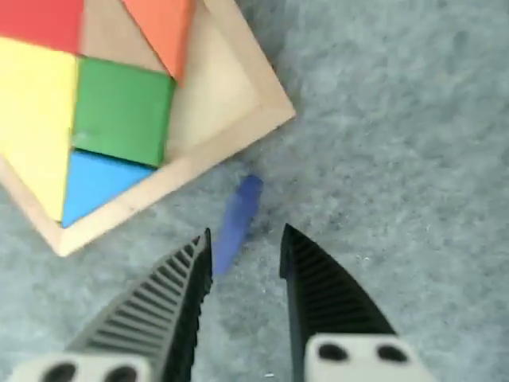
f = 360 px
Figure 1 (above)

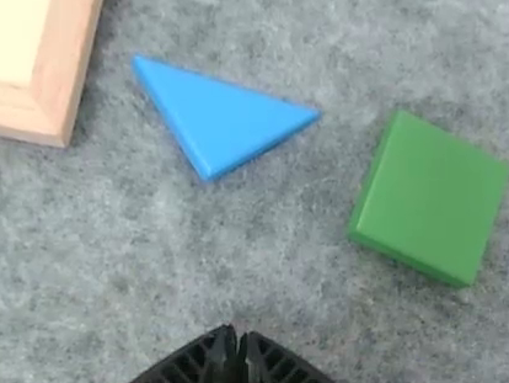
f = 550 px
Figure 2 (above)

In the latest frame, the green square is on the right.
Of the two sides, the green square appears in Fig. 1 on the left.
